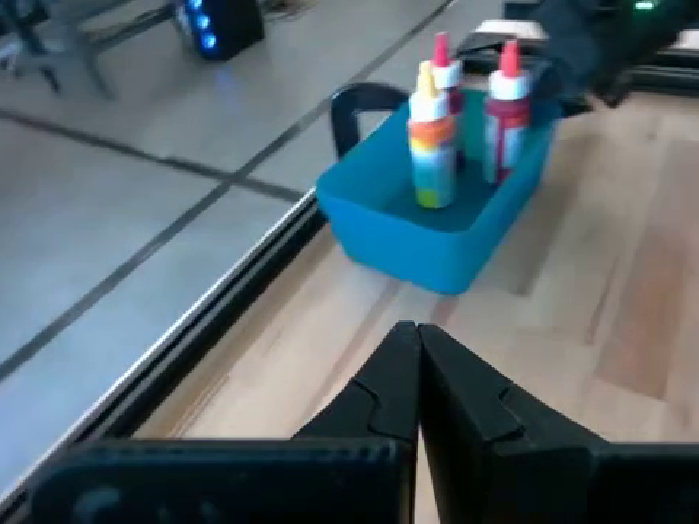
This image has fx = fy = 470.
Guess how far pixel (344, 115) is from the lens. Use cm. Looks like 52.3 cm.
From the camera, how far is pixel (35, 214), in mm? Roughly 2232 mm from the viewpoint.
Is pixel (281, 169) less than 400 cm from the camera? yes
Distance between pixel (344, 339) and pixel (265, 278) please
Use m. roughly 0.090 m
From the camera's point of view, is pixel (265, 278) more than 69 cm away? no
